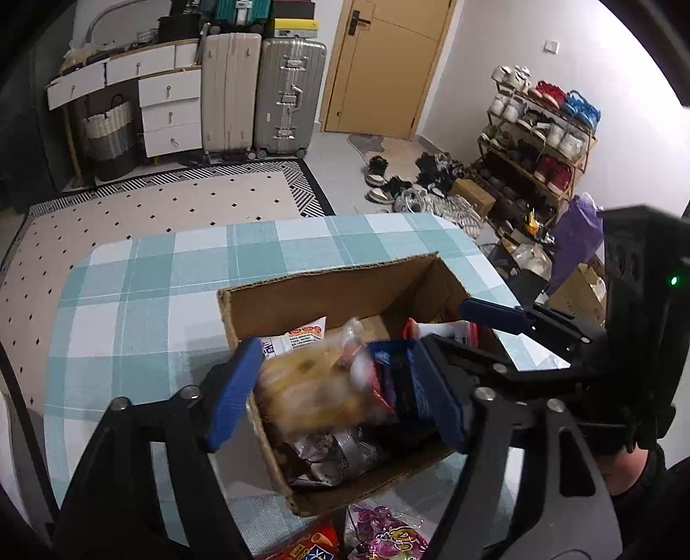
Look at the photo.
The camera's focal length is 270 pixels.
What's the as-the-crow-flies distance from the open brown cardboard box at <328, 279> to the teal-and-white checked cloth at <142, 292> (millimetres)? No need to be exact. Return JSON. -> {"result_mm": 238}
Which is more close to camera, the teal-and-white checked cloth at <142, 292> or the open brown cardboard box at <328, 279>? Return JSON. -> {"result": "open brown cardboard box"}
Does the camera see the surface at <185, 66> at a greater distance than the surface at <315, 95>? Return JSON. -> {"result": false}
What depth would a depth sensor at the camera report for the surface at <171, 301> (millimetres)? No need to be exact. Return JSON. -> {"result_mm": 263}
At what distance from the camera does the surface at <350, 269> appear (millimetres)? No need to be exact. Return JSON. -> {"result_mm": 203}
